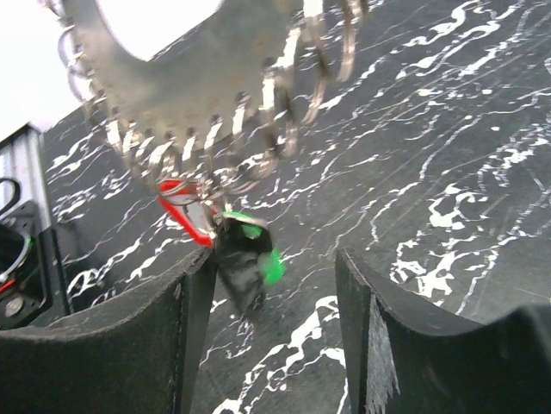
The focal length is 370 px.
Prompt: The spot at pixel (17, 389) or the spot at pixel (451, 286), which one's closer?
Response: The spot at pixel (17, 389)

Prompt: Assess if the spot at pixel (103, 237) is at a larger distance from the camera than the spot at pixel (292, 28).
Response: Yes

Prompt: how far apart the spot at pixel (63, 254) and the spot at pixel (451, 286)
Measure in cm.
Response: Around 40.8 centimetres

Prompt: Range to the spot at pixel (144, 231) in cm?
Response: Around 40.5 centimetres

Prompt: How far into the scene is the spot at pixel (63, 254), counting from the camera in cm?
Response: Around 43.5 centimetres

